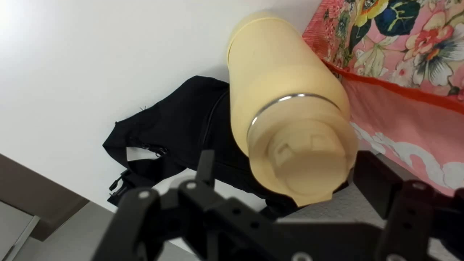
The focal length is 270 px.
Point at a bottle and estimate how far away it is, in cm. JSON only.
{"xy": [294, 132], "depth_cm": 14.6}
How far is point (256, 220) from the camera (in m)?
0.087
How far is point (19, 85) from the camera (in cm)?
37.3
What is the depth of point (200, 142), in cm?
35.2
